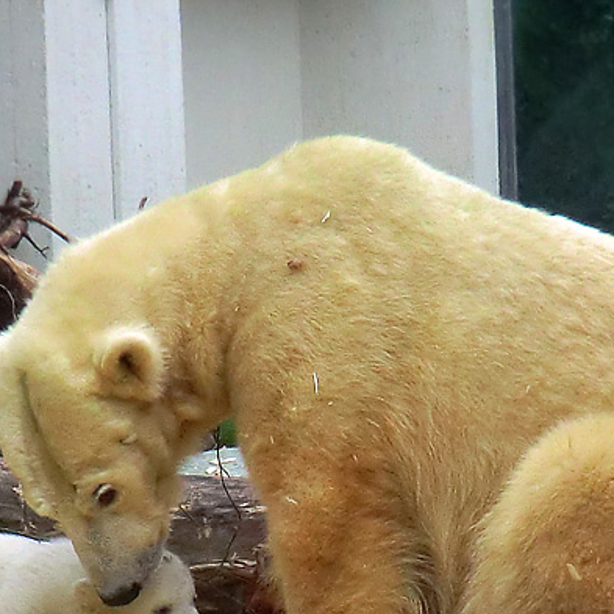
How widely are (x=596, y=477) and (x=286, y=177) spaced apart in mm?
1220

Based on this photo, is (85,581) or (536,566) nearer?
(536,566)

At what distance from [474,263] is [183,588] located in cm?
129

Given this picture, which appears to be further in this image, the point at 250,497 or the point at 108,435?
the point at 250,497

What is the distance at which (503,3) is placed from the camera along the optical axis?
964cm

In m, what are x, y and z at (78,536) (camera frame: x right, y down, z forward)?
(-0.61, 0.61, 3.75)

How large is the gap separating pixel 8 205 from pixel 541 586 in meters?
4.32

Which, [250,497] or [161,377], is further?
[250,497]

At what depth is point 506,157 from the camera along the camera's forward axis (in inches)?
377

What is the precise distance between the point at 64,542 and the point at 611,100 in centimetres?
606

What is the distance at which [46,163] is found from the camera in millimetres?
7327

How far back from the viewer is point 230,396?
381 centimetres

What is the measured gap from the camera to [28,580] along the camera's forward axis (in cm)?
412

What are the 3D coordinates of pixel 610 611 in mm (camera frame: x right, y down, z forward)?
(698, 701, 3199)

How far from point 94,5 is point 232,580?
3.41 metres

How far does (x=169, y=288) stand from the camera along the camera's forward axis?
373cm

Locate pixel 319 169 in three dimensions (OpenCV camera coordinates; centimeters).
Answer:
(3, -38, 390)

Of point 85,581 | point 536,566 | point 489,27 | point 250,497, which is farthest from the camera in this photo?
point 489,27

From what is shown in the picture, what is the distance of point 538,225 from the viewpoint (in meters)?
3.85

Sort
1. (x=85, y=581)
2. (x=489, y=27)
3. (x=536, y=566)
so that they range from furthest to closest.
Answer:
(x=489, y=27), (x=85, y=581), (x=536, y=566)

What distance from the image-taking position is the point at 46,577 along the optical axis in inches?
162

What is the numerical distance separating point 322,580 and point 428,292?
0.79 meters

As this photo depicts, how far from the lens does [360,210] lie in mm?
3806
